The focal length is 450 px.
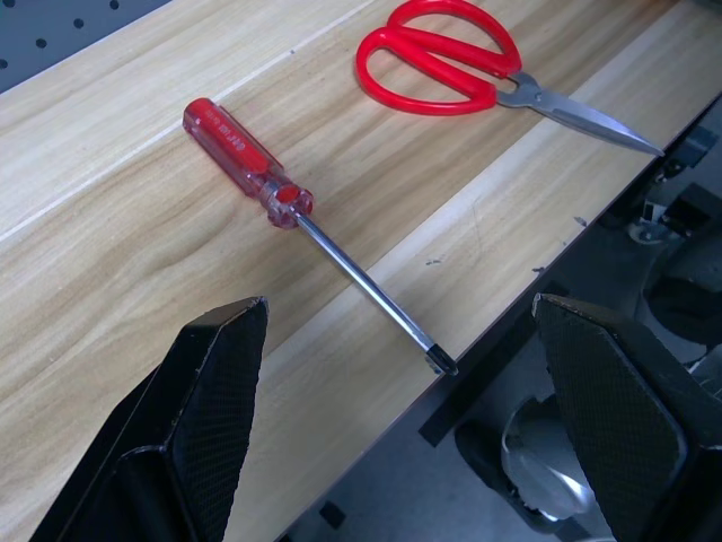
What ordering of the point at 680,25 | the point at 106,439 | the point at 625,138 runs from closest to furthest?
the point at 106,439 → the point at 625,138 → the point at 680,25

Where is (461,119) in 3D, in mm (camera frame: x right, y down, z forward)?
(53, -82, 234)

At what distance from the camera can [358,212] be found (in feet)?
0.695

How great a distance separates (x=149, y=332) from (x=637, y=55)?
295mm

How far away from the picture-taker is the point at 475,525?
0.764 meters

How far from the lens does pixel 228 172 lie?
0.214 metres

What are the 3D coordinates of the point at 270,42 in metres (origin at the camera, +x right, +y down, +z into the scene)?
(-0.055, -0.141, 0.268)

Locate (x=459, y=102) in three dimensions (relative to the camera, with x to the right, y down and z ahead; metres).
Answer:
(0.052, -0.090, 0.232)

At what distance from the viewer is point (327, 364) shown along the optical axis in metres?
0.180

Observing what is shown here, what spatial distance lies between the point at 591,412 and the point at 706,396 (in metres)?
0.019

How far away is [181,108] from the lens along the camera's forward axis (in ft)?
0.813

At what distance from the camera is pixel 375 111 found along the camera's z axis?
23.9 cm

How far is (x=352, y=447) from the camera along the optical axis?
0.167 meters

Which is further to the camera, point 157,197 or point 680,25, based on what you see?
point 680,25

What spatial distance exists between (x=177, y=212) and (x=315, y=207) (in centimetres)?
6.8

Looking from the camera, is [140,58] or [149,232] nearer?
[149,232]

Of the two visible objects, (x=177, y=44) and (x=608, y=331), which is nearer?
(x=608, y=331)

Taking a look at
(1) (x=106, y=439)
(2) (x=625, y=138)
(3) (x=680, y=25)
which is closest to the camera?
(1) (x=106, y=439)

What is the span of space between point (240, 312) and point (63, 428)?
0.136 m

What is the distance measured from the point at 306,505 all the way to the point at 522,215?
0.154 m

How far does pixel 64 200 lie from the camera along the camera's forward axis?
22.4 cm

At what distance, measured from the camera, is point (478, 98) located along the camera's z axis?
9.15 inches

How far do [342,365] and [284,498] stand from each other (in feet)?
0.173
